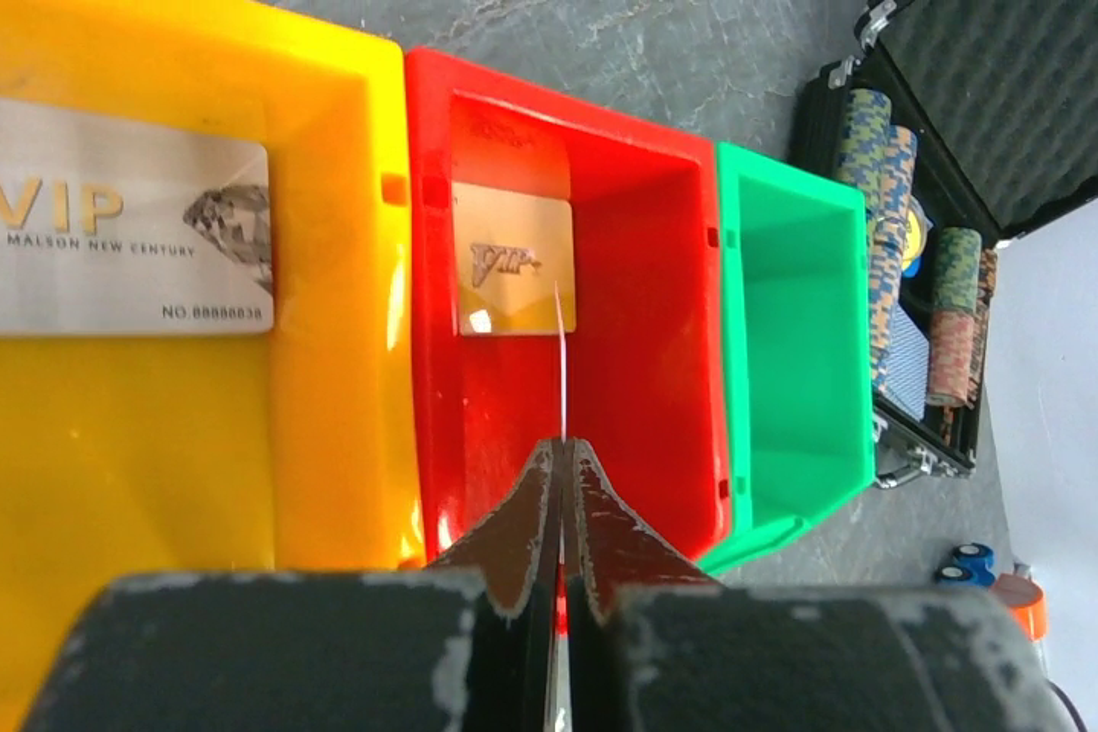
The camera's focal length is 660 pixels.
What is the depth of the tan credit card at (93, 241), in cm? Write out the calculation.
True size ≈ 5.4 cm
Opposite edges: (93, 115), (93, 334)
Apparent size = 334 − 115 = 219 px
Depth = focal length × true size ÷ apparent size = 660 × 5.4 ÷ 219 = 16.3 cm
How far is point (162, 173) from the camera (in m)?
0.171
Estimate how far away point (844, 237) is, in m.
0.311
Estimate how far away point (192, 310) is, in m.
0.177
